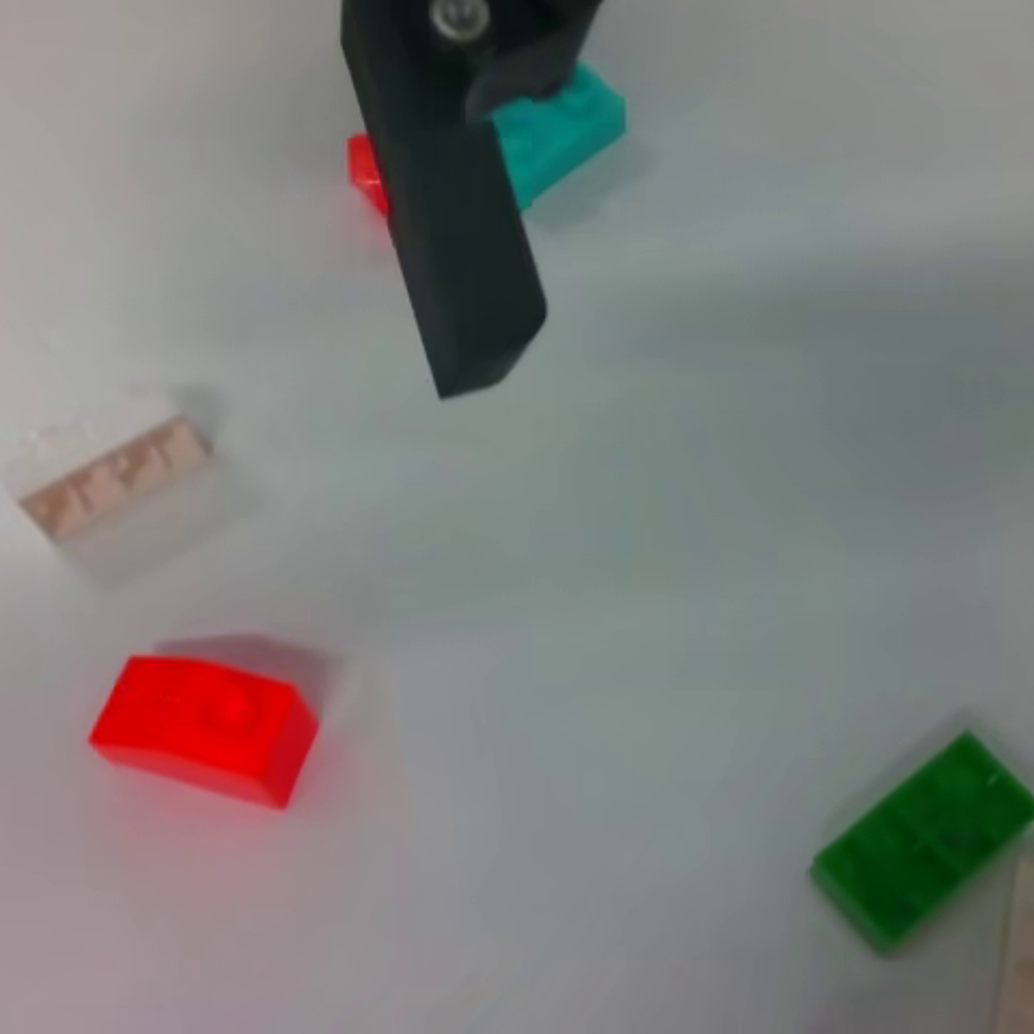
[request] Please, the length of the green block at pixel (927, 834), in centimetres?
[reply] Approximately 3.3 centimetres.
